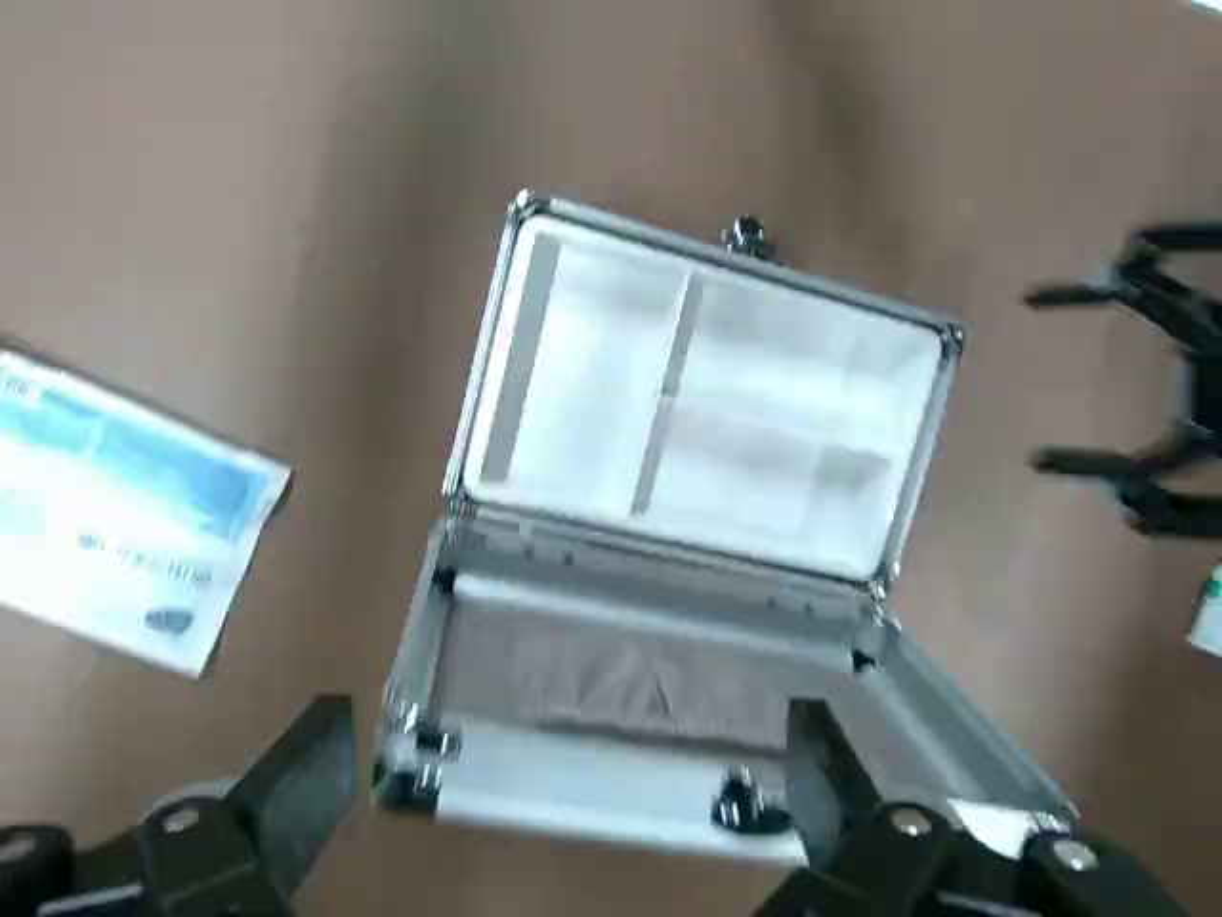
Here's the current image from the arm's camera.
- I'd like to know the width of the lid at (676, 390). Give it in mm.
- Approximately 156 mm
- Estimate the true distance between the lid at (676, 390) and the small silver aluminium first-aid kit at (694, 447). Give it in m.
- Approximately 0.034 m
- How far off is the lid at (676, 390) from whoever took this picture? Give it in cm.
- Approximately 40.9 cm
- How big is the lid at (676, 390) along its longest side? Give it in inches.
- Approximately 9.8 in
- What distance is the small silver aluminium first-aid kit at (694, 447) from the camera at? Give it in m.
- Approximately 0.416 m
